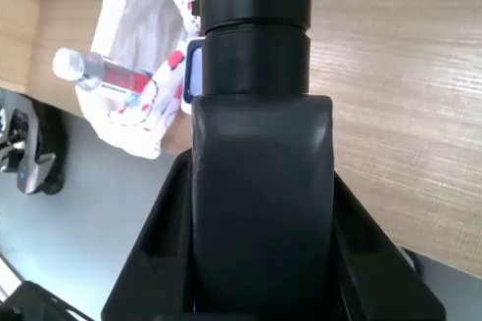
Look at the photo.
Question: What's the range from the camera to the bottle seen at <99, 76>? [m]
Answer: about 0.442 metres

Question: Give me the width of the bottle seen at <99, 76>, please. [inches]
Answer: about 2.0 inches

